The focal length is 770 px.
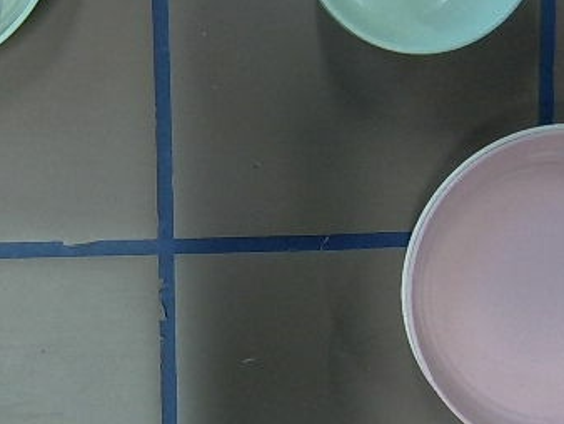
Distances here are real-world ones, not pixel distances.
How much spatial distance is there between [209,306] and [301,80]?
0.153 metres

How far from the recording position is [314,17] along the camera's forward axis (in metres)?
0.488

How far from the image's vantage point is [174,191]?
0.482 m

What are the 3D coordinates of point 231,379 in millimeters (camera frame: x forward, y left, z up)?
(492, 33, -108)

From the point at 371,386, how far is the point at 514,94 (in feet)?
0.679

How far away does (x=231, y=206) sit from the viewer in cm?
48.7

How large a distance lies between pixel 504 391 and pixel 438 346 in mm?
55

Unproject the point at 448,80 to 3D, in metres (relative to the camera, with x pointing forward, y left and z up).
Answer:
(0.501, -0.104, 0.082)

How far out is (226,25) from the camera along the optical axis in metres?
0.482

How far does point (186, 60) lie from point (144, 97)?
1.35 inches

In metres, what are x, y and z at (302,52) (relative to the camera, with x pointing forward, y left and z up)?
(0.488, -0.012, 0.099)

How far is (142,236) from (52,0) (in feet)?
0.505

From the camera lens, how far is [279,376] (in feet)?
1.627

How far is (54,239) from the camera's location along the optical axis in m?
0.474

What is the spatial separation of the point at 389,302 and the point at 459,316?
0.044 metres

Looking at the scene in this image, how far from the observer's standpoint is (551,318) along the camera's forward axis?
0.511 m

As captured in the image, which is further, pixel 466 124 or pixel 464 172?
pixel 466 124

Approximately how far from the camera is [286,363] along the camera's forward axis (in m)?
0.496

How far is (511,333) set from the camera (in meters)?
0.507
